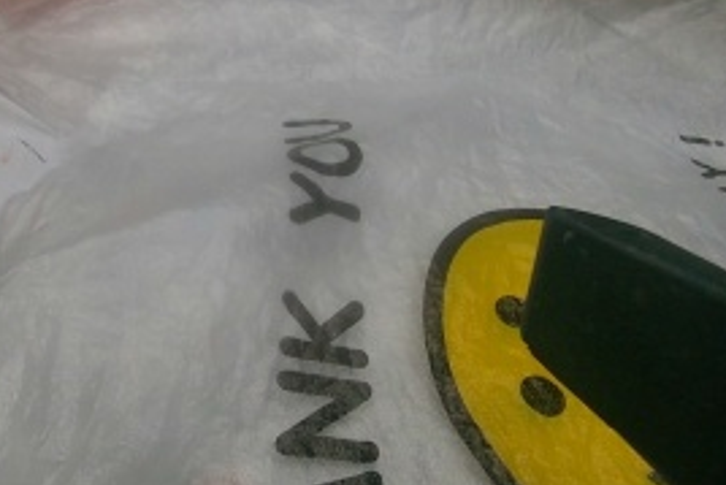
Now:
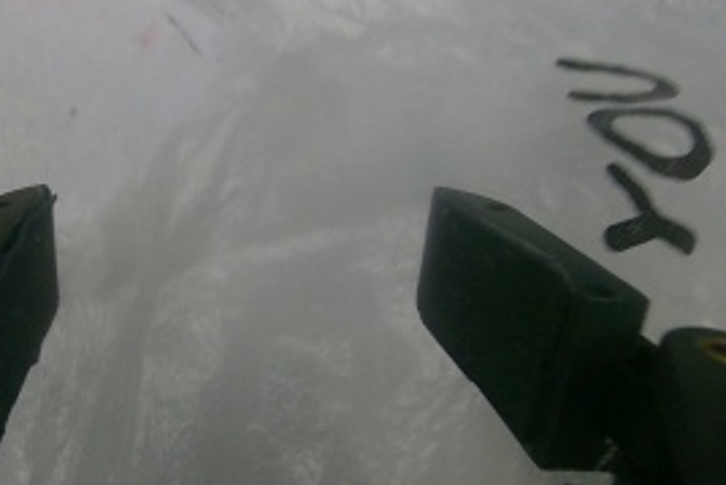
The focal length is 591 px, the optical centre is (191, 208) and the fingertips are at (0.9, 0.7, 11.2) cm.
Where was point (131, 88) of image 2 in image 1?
out of view
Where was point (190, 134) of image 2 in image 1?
[19, 199]
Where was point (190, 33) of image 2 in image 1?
[38, 149]
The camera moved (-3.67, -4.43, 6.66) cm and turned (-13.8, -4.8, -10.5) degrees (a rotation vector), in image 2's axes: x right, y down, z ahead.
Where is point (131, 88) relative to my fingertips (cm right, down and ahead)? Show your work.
Same point in image 1: out of view, so can't triangulate
Estimated depth ≈ 17.6 cm
Right of the camera = (x - centre x) · depth / focal length = (131 - 191) · 17.6 / 591 = -1.8 cm
Down from the camera = (y - centre y) · depth / focal length = (88 - 208) · 17.6 / 591 = -3.6 cm
From the fingertips = (right, down, depth) - fingertips = (-1.8, -3.6, 17.6) - (0.9, 0.7, 11.2) = (-2.7, -4.3, 6.4) cm
Would the fingertips close on that exact spot? no
